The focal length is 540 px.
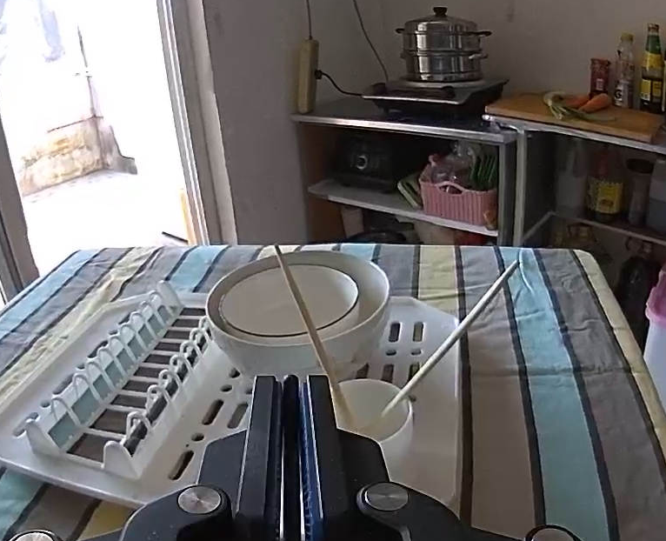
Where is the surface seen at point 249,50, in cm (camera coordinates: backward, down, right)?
(-147.9, -65.0, -23.7)

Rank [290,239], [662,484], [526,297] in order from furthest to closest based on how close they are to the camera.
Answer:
1. [290,239]
2. [526,297]
3. [662,484]

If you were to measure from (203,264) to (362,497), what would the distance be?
25.25 inches

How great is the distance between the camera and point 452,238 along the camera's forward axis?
69.68 inches

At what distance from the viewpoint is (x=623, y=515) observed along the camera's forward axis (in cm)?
30.0

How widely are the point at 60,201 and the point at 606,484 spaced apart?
11.020ft

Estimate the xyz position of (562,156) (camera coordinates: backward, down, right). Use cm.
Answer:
(-148.3, -33.4, 69.4)

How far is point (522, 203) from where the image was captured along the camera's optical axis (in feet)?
4.432

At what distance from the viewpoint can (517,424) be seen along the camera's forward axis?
397 millimetres

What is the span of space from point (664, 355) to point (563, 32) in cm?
100.0

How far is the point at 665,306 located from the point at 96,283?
4.147 ft

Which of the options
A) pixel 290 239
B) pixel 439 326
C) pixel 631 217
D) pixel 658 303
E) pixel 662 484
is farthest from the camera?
pixel 290 239

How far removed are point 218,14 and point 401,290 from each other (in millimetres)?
1145

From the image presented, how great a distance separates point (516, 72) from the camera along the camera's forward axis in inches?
63.17

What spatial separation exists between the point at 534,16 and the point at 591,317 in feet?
4.445

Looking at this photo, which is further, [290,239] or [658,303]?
[290,239]

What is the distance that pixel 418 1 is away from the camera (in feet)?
5.622

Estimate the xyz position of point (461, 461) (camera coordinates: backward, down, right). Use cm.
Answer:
(-36.9, 13.9, 9.6)

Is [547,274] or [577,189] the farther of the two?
[577,189]

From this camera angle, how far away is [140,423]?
41.1 centimetres

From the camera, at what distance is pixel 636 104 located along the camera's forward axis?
4.494 ft

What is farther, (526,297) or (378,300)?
(526,297)

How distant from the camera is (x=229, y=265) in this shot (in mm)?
680
